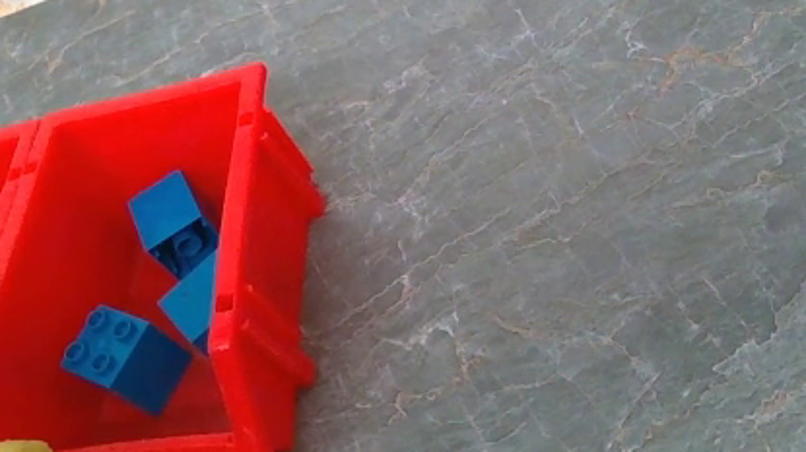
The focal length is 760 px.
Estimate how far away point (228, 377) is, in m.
0.271
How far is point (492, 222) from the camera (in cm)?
35.8
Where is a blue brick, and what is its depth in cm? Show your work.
Position in the image: (125, 355)
Edges: (80, 333), (178, 381)
Size in the image = √((178 − 80)² + (381 − 333)²) = 109 px
Real size ≈ 4.8 cm
Depth = focal length × real size ÷ size in the image = 760 × 4.8 ÷ 109 = 33.5 cm
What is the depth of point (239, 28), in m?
0.497
